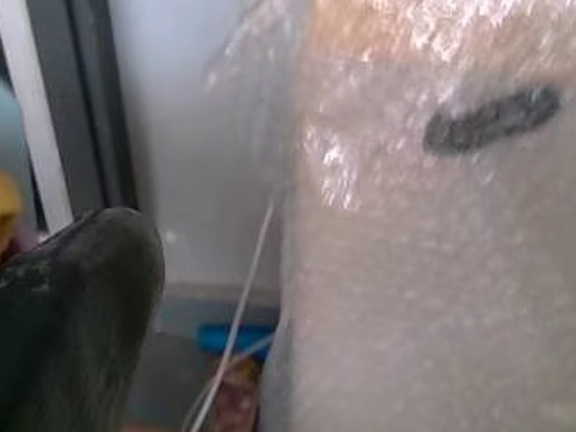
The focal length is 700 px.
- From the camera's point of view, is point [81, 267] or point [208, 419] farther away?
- point [208, 419]
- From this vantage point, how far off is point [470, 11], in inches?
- 9.9 inches
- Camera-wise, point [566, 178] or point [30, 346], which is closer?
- point [30, 346]
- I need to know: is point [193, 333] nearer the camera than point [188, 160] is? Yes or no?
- no
